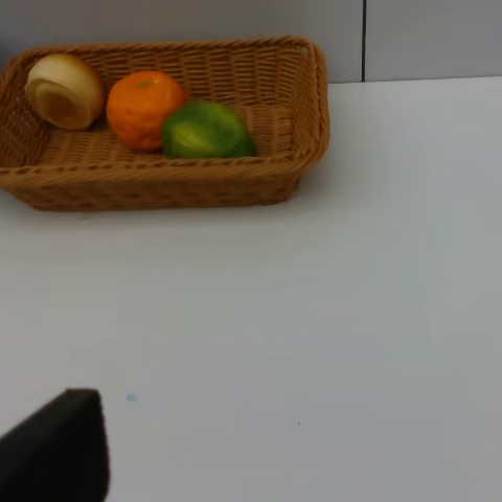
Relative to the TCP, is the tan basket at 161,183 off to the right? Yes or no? No.
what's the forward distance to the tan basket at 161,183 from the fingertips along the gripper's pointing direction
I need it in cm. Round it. Approximately 39cm.
